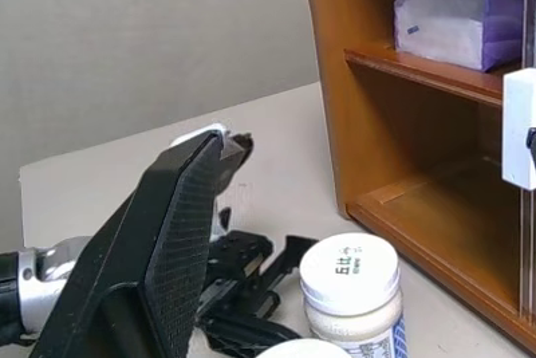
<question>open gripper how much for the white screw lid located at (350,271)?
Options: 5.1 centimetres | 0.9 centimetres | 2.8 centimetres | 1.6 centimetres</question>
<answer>5.1 centimetres</answer>
